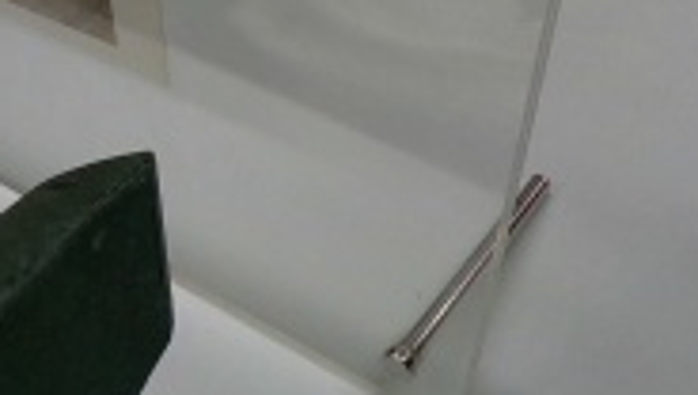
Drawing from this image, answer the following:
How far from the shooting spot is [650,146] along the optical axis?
0.215 meters

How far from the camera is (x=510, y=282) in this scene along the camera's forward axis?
19.2cm

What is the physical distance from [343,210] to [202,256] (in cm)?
3.5

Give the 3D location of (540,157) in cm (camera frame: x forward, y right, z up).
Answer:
(21.5, 5.1, 1.1)

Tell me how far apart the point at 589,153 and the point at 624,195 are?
1.6 cm

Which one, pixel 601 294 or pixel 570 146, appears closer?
pixel 601 294

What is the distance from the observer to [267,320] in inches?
7.48

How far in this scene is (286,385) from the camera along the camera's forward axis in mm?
180

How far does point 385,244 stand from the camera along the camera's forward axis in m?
0.201

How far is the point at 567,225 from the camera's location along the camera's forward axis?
20.0 cm

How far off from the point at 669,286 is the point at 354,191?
81 mm

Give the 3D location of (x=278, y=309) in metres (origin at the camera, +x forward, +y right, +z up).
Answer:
(0.192, -0.015, -0.025)

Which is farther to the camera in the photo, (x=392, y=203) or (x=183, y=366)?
(x=392, y=203)

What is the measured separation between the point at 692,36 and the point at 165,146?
160 millimetres

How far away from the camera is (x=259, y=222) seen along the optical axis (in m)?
0.208

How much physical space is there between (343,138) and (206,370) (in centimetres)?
7.2

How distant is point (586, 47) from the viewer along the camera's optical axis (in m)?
0.242

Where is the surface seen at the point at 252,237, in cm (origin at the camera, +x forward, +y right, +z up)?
(20.5, -2.2, -0.9)

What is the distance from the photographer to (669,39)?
0.242 metres

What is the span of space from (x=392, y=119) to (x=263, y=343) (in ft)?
0.232

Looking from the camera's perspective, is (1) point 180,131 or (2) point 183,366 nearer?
(2) point 183,366
